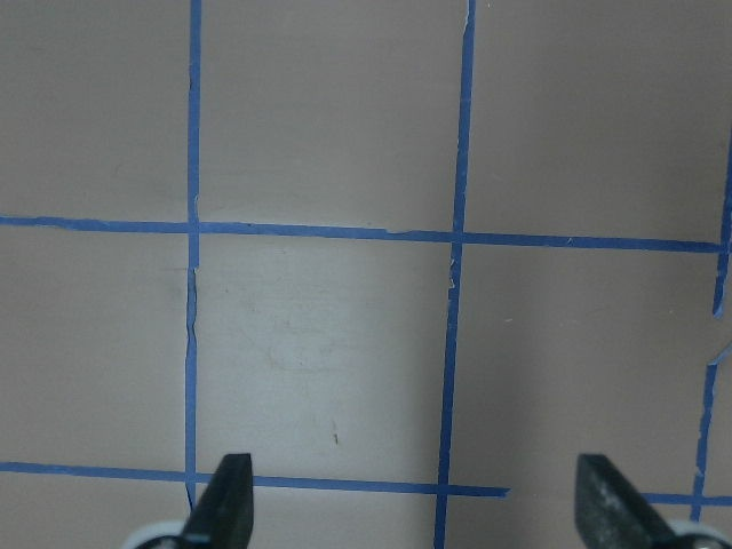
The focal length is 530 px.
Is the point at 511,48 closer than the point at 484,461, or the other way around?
the point at 511,48

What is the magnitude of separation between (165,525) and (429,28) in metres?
0.529

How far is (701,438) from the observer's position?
49.6 centimetres

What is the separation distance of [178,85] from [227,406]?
299 mm

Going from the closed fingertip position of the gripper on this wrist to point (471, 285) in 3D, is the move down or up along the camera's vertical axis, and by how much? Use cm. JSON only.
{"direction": "up", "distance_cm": 4.8}

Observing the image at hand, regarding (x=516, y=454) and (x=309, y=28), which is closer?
(x=309, y=28)

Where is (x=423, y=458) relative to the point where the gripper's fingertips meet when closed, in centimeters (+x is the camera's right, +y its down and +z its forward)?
(3.8, 11.7, 34.2)

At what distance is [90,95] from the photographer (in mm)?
476

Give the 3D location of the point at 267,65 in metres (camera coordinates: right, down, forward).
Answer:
(-0.093, -0.185, 0.470)

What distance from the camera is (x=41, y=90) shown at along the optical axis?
47.6cm

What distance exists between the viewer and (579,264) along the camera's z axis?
1.581 ft

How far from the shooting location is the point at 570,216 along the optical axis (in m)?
0.478

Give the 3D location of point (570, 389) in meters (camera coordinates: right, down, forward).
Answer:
(0.186, 0.108, 0.494)

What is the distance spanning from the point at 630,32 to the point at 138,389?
1.812ft

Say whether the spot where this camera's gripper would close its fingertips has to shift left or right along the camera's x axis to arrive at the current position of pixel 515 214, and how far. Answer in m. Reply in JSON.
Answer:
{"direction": "right", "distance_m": 0.119}

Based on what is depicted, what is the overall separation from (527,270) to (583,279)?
0.170 feet

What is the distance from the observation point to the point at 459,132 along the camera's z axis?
473 mm

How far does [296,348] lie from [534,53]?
0.341 metres

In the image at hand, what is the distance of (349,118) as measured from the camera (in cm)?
47.3

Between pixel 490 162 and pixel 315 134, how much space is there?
0.522ft

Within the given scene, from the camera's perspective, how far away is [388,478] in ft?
1.659

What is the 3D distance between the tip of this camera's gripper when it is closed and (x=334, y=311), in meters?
0.334

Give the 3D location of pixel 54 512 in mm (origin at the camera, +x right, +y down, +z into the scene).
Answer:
(-311, 235, 516)

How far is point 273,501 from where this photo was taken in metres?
0.510
